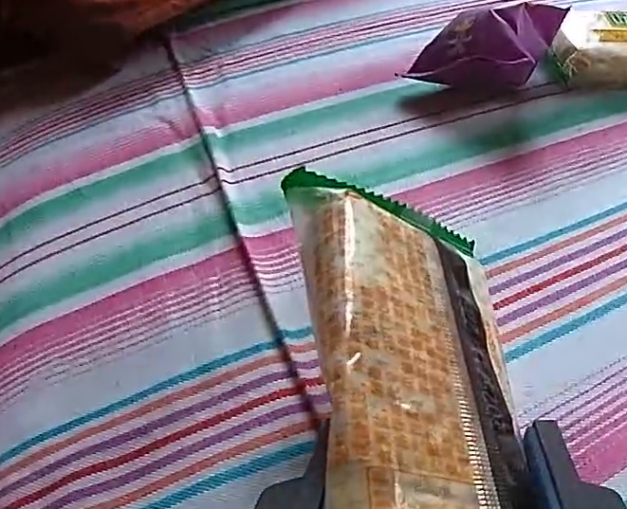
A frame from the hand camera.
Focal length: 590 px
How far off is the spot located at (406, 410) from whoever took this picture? 9.4 cm.
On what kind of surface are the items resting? A multicolored striped cloth.
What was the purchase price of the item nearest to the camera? The photo does not show a price, so its cost cannot be determined.
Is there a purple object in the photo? Yes, near the top right.
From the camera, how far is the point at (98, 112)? 25.9 cm.
